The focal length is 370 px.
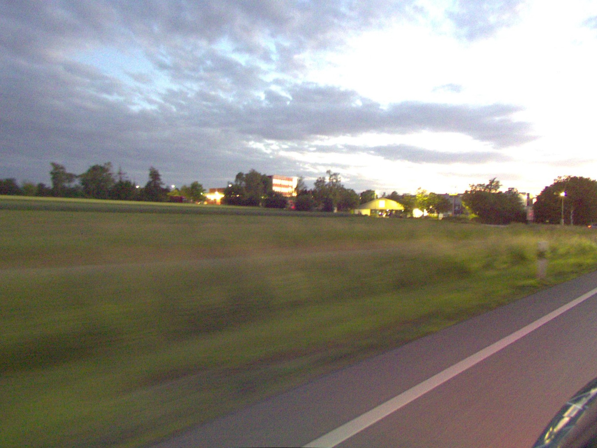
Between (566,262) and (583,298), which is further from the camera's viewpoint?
(566,262)

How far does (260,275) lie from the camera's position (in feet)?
22.5

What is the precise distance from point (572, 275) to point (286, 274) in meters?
8.89

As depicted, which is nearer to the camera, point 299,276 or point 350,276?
point 299,276

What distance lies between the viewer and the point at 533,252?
48.4 feet

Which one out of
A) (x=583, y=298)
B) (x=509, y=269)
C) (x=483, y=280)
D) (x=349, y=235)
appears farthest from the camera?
(x=349, y=235)

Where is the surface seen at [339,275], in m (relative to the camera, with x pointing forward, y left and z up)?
(7.89, -0.86, -1.05)

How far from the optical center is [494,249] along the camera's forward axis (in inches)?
534

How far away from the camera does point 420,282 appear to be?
928cm

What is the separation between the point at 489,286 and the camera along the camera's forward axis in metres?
8.36

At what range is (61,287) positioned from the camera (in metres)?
5.32

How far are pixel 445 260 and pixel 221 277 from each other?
656 centimetres

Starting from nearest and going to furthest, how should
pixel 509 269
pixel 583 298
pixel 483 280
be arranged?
pixel 583 298
pixel 483 280
pixel 509 269

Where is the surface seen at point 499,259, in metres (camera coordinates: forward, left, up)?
(12.98, -6.81, -1.15)

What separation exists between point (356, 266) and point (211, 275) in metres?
3.50

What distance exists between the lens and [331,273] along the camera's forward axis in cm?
796

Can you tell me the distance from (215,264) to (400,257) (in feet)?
16.2

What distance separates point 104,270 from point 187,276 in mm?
1273

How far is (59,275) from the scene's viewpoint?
200 inches

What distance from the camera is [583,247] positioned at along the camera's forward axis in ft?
68.4

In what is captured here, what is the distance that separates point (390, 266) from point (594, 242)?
852 inches

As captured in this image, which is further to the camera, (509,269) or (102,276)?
(509,269)

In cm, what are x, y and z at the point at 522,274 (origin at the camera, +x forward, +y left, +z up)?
(1079, -631, -136)
